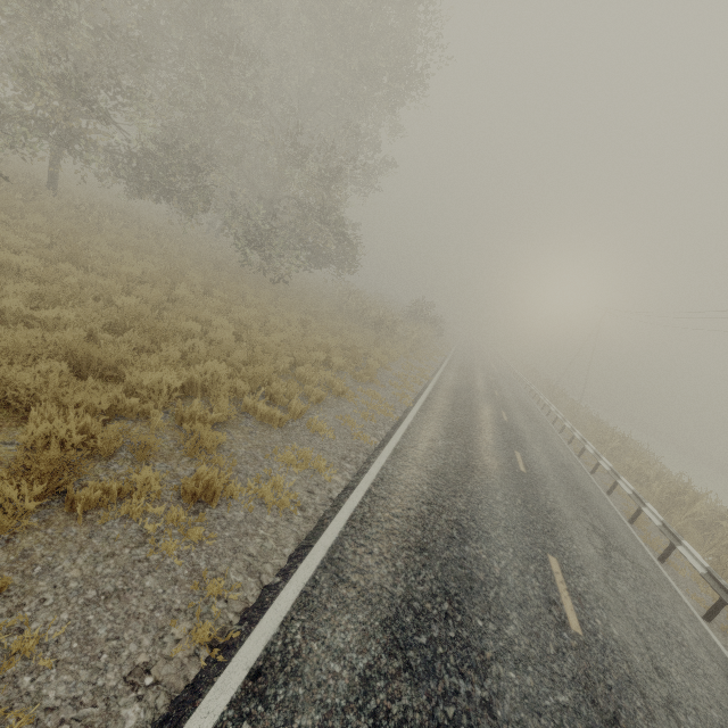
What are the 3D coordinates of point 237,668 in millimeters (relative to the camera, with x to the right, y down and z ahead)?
(-1041, 2496, 2986)

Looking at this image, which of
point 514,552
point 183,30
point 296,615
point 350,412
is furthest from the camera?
point 183,30

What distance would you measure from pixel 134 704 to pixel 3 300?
6.71 metres

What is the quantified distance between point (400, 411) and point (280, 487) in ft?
21.4

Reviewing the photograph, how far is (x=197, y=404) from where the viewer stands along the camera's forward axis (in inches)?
229

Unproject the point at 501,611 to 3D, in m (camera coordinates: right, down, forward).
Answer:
(1.83, 3.30, 4.86)

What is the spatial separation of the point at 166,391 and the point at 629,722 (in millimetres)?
7577

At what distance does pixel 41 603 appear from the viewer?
2922 mm

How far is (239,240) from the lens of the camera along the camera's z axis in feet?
60.4

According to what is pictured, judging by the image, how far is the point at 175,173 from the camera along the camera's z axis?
15422mm

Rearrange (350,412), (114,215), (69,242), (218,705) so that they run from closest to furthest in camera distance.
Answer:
(218,705) → (350,412) → (69,242) → (114,215)

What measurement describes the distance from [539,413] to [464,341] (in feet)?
114

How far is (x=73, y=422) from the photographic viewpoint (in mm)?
4020

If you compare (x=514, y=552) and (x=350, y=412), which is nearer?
(x=514, y=552)

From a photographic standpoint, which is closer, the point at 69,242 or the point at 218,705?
the point at 218,705

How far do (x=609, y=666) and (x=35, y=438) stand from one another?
7.55 metres

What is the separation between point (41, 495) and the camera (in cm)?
363

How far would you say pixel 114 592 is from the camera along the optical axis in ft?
10.6

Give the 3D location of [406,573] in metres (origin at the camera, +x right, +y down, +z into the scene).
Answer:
(0.56, 2.75, 4.77)

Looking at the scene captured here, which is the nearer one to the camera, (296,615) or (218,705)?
(218,705)

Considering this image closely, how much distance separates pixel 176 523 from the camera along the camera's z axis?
13.4 ft
